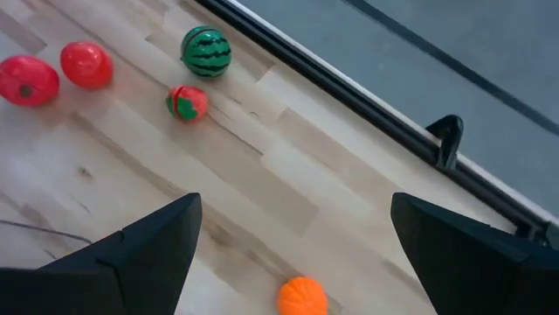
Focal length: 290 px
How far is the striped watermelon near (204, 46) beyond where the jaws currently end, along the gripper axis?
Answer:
26.8 cm more.
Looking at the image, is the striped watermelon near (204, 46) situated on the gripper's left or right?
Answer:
My answer: left.
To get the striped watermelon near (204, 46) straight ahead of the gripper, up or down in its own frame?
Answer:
It's up in the gripper's frame.
